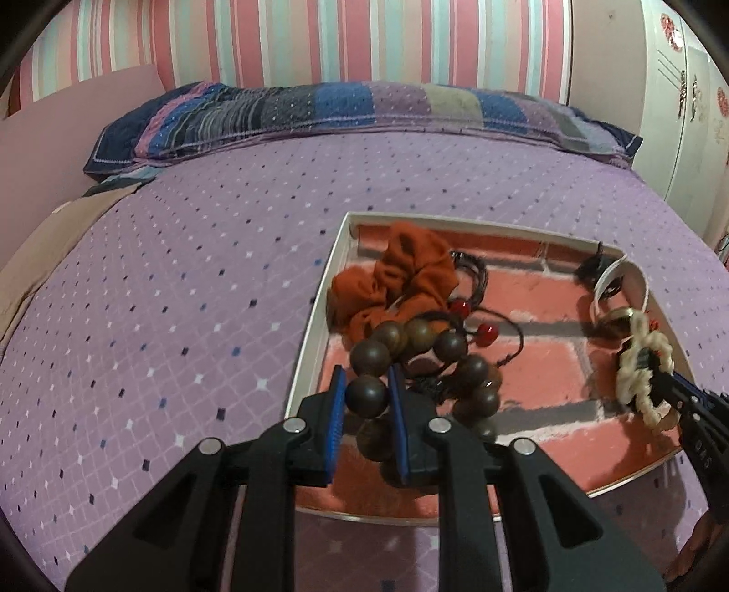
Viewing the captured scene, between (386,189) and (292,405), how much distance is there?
32.5 cm

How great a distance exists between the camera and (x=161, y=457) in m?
0.127

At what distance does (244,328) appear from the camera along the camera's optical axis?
20.9 cm

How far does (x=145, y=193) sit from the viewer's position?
0.498m

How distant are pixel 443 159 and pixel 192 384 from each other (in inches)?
21.44

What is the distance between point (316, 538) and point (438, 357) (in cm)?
12.1

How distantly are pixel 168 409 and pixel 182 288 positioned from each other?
0.452 ft

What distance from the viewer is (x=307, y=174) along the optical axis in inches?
17.30

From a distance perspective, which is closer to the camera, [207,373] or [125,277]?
[207,373]

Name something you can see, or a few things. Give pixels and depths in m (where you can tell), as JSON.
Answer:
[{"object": "purple bedspread", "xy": [182, 273], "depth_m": 0.264}, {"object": "tray", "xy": [315, 337], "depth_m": 0.168}, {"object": "wooden bead bracelet", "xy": [455, 359]}, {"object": "orange scrunchie", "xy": [401, 278], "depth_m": 0.195}, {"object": "red-beaded cord", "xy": [474, 328]}]

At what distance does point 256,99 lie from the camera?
70.8 centimetres

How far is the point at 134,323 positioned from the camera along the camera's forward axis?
211 millimetres

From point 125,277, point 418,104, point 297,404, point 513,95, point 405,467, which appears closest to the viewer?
point 405,467

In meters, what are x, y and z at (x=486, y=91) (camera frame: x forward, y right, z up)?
(0.699, 0.419, 0.714)

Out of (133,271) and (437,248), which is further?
(133,271)

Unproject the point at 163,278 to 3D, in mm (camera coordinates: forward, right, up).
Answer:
(259, -229, 24)

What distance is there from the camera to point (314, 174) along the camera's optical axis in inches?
17.23

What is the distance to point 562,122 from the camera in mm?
677
